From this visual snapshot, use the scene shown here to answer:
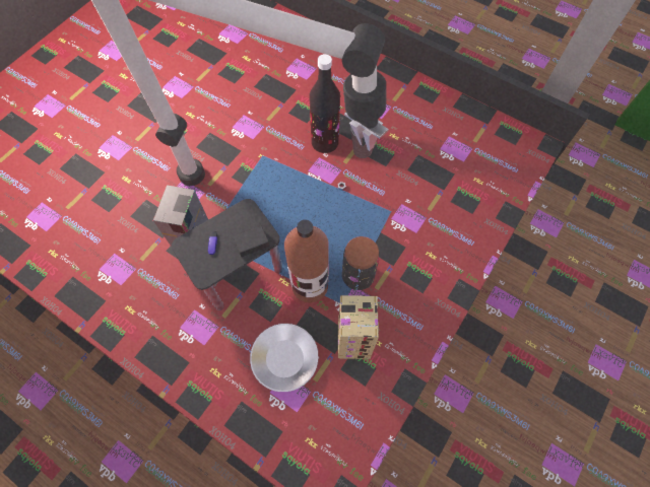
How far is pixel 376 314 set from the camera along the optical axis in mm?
950

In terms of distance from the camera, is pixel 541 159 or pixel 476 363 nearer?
pixel 541 159

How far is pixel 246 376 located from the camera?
1094 millimetres

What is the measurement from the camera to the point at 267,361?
1.105 metres

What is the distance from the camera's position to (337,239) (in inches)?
48.60

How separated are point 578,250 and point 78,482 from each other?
196.2 centimetres

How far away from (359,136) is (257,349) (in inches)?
20.44

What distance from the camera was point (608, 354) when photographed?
1.753 meters

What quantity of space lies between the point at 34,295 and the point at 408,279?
0.898 m

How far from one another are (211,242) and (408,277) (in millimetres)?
475

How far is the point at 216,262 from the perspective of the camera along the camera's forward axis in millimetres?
1032

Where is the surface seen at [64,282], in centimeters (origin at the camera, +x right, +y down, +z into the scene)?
(-62.9, 9.4, 118.9)

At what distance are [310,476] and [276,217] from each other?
0.607 metres

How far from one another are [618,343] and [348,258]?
1274 mm

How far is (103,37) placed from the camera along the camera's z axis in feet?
5.026

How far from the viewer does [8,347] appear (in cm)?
176.8

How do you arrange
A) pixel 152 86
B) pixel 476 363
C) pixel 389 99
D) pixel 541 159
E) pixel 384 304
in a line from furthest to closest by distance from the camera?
pixel 476 363 → pixel 389 99 → pixel 541 159 → pixel 384 304 → pixel 152 86

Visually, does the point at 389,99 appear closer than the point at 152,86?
No

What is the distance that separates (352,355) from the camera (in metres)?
1.081

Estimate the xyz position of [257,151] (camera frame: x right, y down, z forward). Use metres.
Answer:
(-0.185, -0.252, 1.349)

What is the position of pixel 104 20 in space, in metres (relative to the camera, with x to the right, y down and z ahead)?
(-0.381, -0.385, 0.850)

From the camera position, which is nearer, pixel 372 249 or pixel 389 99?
pixel 372 249

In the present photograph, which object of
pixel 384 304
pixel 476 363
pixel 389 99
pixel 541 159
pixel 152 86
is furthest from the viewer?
pixel 476 363
